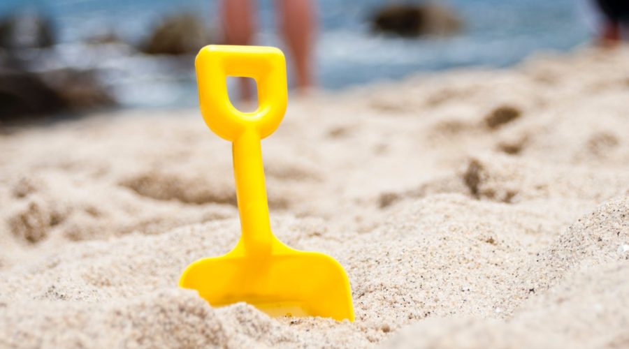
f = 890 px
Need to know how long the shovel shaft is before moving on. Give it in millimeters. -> 81
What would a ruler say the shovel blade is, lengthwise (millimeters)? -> 110
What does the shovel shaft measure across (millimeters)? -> 19
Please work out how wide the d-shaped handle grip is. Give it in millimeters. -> 64
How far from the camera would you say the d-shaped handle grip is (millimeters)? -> 583
